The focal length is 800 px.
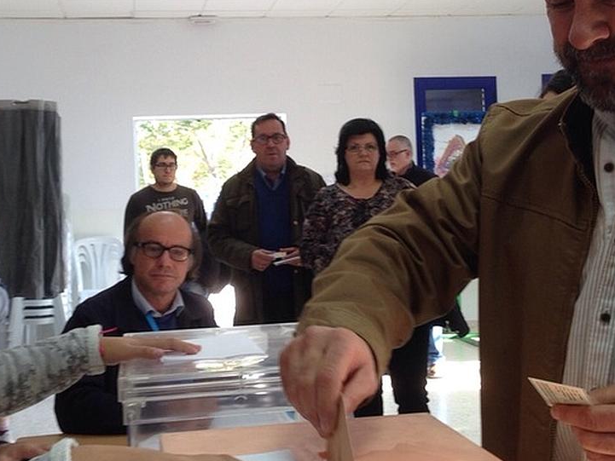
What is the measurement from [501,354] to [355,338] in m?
0.32

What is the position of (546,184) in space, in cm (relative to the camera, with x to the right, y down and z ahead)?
(31, -6, 104)

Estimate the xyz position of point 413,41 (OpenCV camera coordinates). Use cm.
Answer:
(97, -174, 724)

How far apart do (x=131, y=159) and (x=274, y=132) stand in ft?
10.9

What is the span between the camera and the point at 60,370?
4.03 ft

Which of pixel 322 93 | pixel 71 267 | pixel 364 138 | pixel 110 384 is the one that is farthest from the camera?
pixel 322 93

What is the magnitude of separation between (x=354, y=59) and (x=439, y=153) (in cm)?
117

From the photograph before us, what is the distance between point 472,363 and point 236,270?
2406 mm

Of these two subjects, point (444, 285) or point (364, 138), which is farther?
point (364, 138)

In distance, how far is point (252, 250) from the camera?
12.0ft

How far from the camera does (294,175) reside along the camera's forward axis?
3.86 meters

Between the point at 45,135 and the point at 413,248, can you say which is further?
the point at 45,135

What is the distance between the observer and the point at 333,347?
0.81m

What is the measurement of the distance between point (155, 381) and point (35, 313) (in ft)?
10.7

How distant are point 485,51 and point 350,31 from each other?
1.32m

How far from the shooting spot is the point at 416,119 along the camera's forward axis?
7252mm

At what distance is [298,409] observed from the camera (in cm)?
81

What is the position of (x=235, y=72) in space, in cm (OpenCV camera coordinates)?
(-63, -140, 696)

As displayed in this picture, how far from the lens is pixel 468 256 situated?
114 cm

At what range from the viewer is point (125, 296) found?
237cm

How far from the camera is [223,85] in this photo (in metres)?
6.95

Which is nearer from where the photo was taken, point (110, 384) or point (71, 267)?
point (110, 384)

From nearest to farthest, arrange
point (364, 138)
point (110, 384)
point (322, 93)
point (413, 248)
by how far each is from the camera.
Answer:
point (413, 248), point (110, 384), point (364, 138), point (322, 93)
